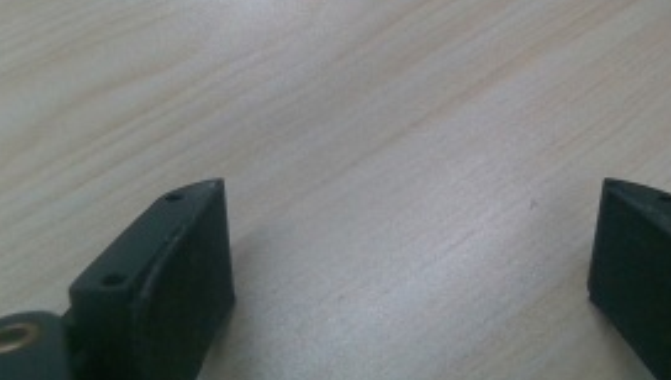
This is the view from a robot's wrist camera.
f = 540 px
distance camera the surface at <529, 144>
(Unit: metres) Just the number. 0.127
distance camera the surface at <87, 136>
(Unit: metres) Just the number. 0.129
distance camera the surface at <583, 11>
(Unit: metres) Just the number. 0.146
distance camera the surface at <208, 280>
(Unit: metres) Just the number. 0.086
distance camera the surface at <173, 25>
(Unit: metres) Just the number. 0.144
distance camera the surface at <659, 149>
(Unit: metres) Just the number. 0.125
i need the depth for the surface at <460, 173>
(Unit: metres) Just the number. 0.123
